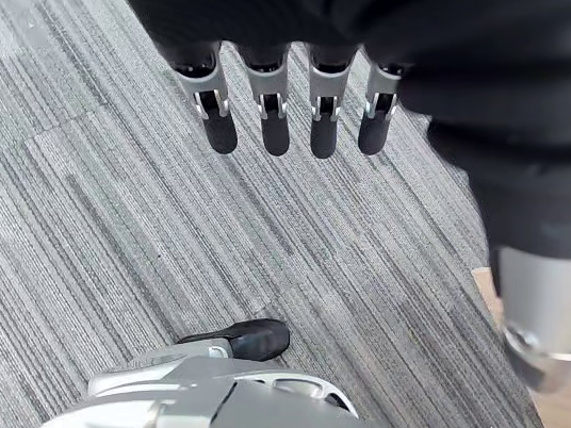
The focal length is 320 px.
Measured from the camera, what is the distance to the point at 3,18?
0.622 m

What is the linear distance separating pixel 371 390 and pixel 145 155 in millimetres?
589

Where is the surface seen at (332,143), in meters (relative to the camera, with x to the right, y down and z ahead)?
(0.028, -0.041, 0.183)

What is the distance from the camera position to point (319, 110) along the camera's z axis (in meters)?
0.155

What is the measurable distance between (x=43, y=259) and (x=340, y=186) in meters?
0.525

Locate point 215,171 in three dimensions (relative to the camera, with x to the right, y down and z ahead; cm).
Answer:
(-13.0, -8.0, 62.1)

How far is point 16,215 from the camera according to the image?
0.563 meters

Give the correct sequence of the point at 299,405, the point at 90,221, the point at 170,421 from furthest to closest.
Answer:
the point at 90,221, the point at 299,405, the point at 170,421

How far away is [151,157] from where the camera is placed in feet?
2.002

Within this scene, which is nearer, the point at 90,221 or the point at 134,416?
the point at 134,416

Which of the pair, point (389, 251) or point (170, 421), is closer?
point (170, 421)

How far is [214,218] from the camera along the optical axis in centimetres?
60.4

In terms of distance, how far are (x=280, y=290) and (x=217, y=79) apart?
509 mm

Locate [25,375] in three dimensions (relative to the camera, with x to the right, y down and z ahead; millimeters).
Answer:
(-387, 241, 519)

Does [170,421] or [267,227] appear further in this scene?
[267,227]

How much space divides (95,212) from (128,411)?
497 millimetres

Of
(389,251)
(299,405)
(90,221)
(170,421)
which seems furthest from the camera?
(389,251)

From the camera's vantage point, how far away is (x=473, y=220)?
2.232 feet

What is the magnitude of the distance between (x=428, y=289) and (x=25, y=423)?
69.8 cm

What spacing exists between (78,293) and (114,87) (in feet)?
1.210

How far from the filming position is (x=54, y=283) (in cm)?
55.1

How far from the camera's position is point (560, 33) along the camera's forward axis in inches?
1.27

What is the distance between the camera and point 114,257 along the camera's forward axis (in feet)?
1.869
